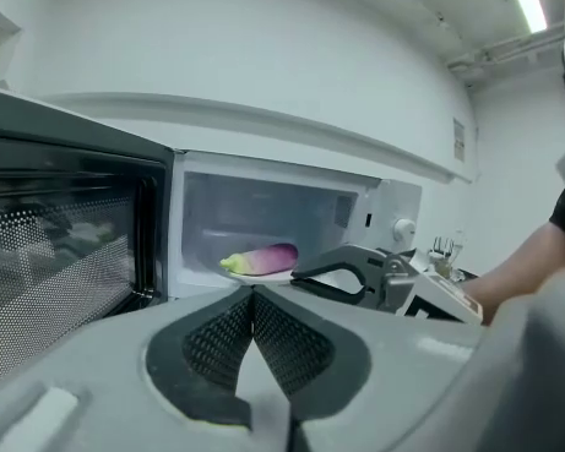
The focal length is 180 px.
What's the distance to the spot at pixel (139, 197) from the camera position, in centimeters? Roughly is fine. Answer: 17 centimeters.
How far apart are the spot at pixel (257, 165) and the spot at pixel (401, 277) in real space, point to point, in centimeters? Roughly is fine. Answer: 22 centimeters.
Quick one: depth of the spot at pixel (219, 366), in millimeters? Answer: 76 millimeters.
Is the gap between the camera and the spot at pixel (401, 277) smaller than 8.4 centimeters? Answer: No.
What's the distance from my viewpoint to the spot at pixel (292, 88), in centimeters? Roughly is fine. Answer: 115 centimeters.
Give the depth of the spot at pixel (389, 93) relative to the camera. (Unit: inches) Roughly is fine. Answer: 55 inches.
